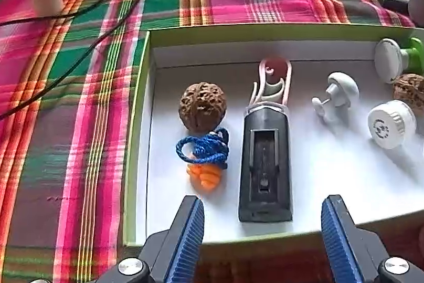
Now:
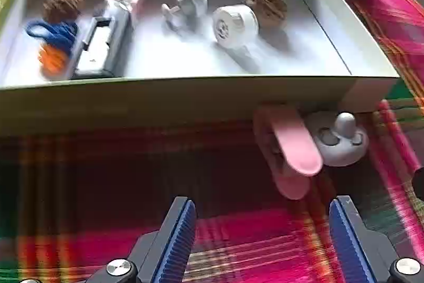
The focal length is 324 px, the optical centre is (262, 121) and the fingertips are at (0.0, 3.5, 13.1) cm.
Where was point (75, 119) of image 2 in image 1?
[256, 256]
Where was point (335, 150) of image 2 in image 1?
out of view
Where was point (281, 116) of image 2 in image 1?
out of view
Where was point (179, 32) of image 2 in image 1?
[332, 128]
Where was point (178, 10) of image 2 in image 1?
[329, 103]
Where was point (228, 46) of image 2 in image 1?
[387, 147]
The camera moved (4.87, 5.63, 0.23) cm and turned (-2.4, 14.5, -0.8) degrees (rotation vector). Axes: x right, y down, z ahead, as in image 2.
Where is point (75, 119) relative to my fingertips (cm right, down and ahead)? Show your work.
Match in image 1: (256, 256)
Lens distortion: significant, but it mostly cancels in the depth
Corrected for the turn = (256, 256) rotated by (2.4, -14.5, 0.8) degrees = (171, 244)
Shift in y = 244 - 119 = 125 px
Pixels from centre = 244 - 121 = 123 px
Depth = (focal length × move down - pixels from centre × move ahead) / shift = (324 × 5.63 - 123 × 0.23) / 125 = (1824.12 - 28.29) / 125 = 1795.83 / 125 = 14.4 cm
Right of the camera ≈ -9.4 cm
Down from the camera ≈ -0.1 cm
Offset = (right, down, depth) - fingertips = (-9.4, -0.1, 14.4) - (0.0, 3.5, 13.1) = (-9.4, -3.6, 1.3) cm
Between the fingers? no
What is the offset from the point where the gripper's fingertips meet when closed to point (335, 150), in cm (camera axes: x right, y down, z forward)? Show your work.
Match in image 1: out of view, so can't triangulate
Estimated depth ≈ 15.9 cm
Right of the camera = (x - centre x) × depth / focal length = (335 - 262) × 15.9 / 324 = 3.6 cm
Down from the camera = (y - centre y) × depth / focal length = (150 - 121) × 15.9 / 324 = 1.4 cm
Offset = (right, down, depth) - fingertips = (3.6, 1.4, 15.9) - (0.0, 3.5, 13.1) = (3.6, -2.1, 2.8) cm
Between the fingers? no
